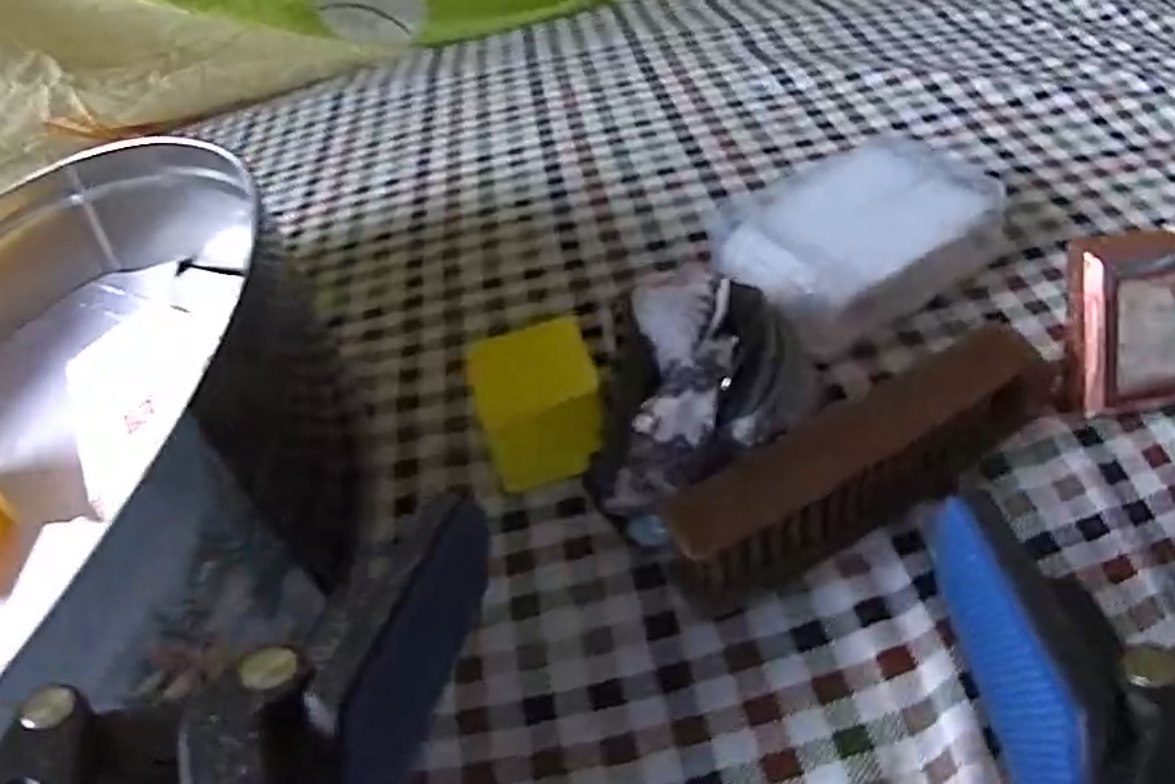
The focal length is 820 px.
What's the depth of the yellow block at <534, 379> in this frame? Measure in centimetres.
18.5 cm.
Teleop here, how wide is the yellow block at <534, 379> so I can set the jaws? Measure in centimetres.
2.8 cm.
